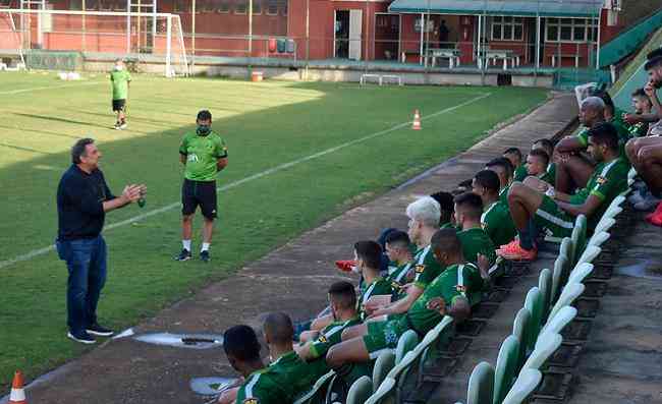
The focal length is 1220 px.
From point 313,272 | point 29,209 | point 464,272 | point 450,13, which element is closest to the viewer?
point 464,272

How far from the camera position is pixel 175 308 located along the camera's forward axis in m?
12.4

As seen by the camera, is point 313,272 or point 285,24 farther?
point 285,24

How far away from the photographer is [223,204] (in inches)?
770

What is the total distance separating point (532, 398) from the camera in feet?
21.4

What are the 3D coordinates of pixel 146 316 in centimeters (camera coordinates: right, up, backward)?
(-182, -114, -1209)

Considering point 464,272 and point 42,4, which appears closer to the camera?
point 464,272

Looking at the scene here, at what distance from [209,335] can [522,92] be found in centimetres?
3875

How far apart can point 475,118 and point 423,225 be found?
26.7 metres

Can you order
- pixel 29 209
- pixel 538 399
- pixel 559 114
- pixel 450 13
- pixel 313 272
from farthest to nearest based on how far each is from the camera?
pixel 450 13 > pixel 559 114 > pixel 29 209 > pixel 313 272 > pixel 538 399

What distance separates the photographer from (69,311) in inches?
441

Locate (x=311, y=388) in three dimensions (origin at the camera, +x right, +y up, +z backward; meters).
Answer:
(-0.13, -1.20, -7.86)

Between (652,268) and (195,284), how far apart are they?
5.59m

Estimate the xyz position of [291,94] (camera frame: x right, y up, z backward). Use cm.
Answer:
(-145, 398, -4516)

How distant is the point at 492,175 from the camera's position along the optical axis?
1153 centimetres

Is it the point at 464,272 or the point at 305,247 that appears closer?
the point at 464,272

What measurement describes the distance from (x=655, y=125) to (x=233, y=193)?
8.99 metres

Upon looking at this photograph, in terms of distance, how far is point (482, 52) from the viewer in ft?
174

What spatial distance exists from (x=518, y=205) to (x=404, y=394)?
3.80m

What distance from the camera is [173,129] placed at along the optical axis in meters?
31.4

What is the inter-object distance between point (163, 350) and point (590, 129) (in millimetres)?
4906

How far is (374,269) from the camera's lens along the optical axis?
31.7 ft

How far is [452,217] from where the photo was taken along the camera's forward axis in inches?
456
